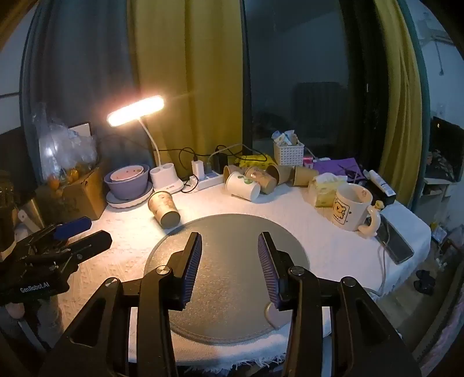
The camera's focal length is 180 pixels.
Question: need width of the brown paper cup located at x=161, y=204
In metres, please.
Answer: 0.056 metres

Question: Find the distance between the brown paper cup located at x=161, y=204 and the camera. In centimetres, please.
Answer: 40.6 centimetres

